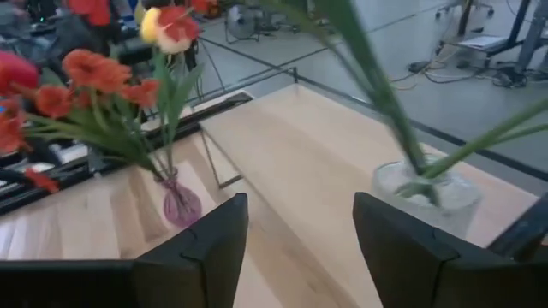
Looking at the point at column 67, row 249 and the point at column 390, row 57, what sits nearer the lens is the point at column 67, row 249.
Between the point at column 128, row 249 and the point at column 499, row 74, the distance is 3022mm.
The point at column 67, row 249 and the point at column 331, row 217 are 484mm apart.
